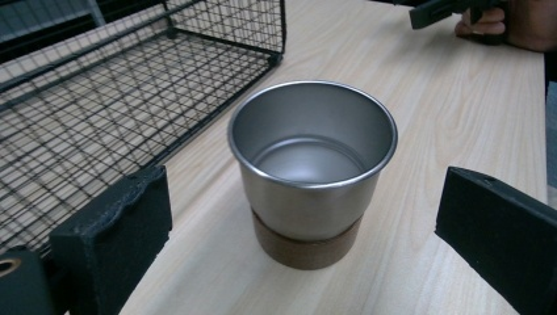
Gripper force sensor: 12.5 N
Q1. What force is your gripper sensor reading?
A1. My gripper force sensor reads 12.5 N.

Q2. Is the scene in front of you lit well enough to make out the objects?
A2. Yes, it's well lit

Q3. The surface at (x=501, y=301) to the cup seen at (x=313, y=169), how far? Reply in plain English.
A3. Roughly 4.9 in.

Q4. which is deeper the surface at (x=359, y=215) or the surface at (x=436, y=252)
Reply in plain English.
A4. The surface at (x=436, y=252) is further.

Q5. Which is closer to the camera if you compare the cup seen at (x=313, y=169) and the surface at (x=503, y=131)? Reply in plain English.
A5. It's the cup seen at (x=313, y=169).

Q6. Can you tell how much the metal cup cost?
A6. No, I can't tell its price

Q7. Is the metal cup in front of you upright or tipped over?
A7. Upright

